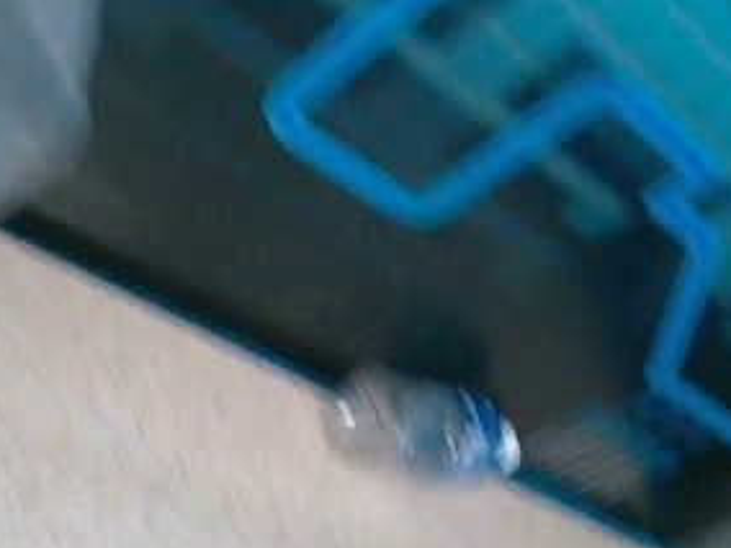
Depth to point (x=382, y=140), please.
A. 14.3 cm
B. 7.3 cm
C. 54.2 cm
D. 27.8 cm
C
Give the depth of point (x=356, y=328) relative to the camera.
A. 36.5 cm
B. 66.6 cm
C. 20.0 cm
B
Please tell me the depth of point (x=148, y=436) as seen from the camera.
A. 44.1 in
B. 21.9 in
B
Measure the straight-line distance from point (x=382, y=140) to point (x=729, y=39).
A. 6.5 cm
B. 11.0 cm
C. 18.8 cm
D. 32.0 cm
C
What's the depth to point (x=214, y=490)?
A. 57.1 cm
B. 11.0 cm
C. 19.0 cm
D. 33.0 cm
A
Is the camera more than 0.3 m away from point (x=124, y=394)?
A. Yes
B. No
A
